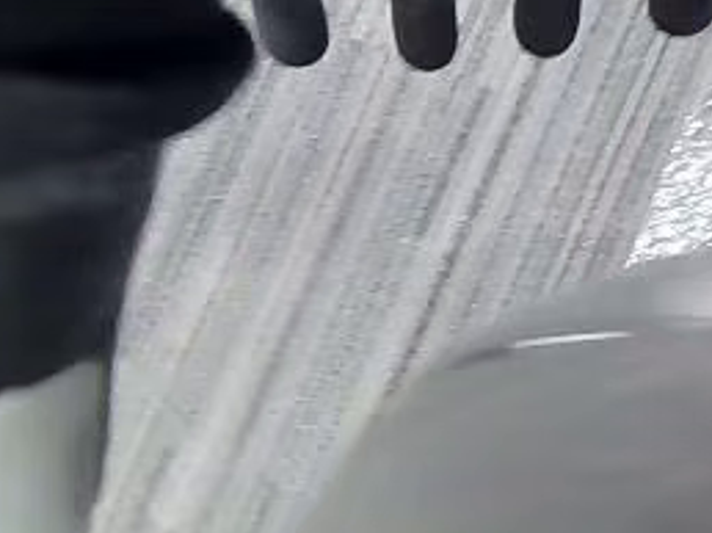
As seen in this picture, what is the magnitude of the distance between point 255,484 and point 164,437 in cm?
9.5

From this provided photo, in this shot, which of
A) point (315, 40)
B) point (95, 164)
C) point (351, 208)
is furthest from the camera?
point (351, 208)

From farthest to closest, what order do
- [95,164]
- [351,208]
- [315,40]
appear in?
[351,208] → [315,40] → [95,164]

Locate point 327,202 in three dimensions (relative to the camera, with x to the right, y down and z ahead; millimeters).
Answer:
(-24, -55, 710)

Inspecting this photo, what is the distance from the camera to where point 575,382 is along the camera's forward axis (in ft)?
0.83

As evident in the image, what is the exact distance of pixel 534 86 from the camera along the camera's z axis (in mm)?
652

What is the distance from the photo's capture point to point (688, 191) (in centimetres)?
59.8

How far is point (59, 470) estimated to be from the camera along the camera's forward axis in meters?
0.07

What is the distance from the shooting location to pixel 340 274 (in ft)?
2.29

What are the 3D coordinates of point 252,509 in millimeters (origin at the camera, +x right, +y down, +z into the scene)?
(-82, 194, 705)

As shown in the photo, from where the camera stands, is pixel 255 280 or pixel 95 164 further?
pixel 255 280

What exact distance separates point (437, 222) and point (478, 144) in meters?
0.07

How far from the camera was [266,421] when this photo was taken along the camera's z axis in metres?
0.71

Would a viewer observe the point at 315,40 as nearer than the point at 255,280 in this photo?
Yes

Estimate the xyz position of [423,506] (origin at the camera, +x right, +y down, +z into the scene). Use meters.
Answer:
(0.019, 0.067, 0.242)

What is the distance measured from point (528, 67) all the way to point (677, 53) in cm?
11.5

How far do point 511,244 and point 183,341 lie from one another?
301mm

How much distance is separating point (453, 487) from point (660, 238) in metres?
0.42

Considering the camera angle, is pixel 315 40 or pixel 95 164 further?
pixel 315 40

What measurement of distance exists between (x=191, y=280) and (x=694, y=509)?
23.22 inches

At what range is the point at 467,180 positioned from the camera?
0.67 m

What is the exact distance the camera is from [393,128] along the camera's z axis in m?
0.69

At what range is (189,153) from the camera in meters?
0.77
